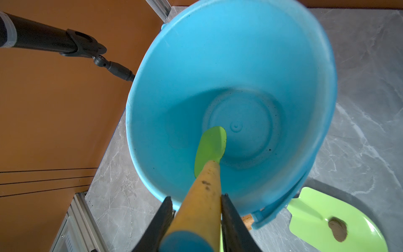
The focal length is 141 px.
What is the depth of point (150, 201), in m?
0.36
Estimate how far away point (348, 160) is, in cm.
20.4
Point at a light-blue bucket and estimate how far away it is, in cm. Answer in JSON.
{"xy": [218, 54], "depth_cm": 19.9}
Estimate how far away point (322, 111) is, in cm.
8.9
